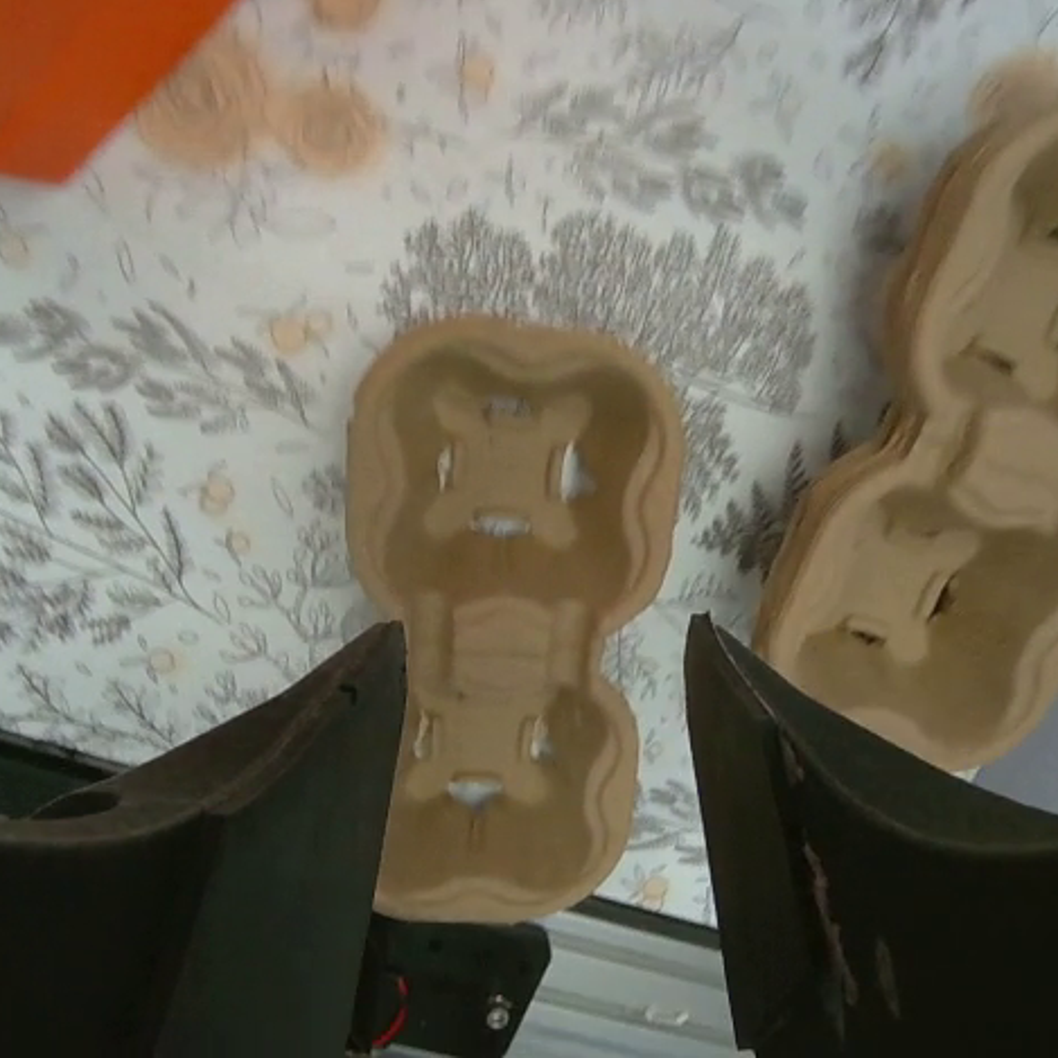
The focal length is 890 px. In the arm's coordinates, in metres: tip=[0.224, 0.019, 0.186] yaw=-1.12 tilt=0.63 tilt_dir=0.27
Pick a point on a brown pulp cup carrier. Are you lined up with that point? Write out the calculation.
Brown pulp cup carrier: at (508, 585)
Going straight down, the gripper lands at: (489, 455)
Error right in the image: about 0.004 m
Error up in the image: about -0.040 m
Image right, in the arm's axes = (cos(yaw), sin(yaw)) = (cos(-1.12), sin(-1.12)) = (0.436, -0.900)
Image up, in the arm's axes = (-sin(yaw), cos(yaw)) = (0.900, 0.436)
Move = error right * image right + error up * image up = 0.004 * (0.436, -0.900) + (-0.040) * (0.900, 0.436) = (-0.034, -0.021) m
Target = tip + move = (0.224, 0.019) + (-0.034, -0.021) = (0.190, -0.002) m
Distance to move = sqrt((-0.034)^2 + (-0.021)^2) = 0.040 m
Lined up (within 0.02 m)? 0.040 >= 0.02, so no
